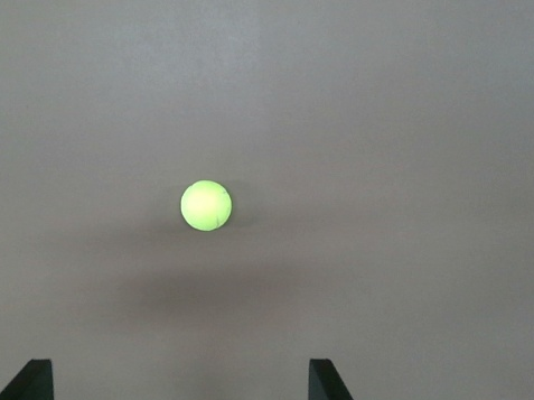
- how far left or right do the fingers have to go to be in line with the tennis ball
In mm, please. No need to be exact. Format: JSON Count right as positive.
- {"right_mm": 7}
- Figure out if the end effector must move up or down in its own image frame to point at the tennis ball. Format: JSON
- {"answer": "up"}
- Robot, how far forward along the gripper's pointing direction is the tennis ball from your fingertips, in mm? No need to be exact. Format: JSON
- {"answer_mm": 390}
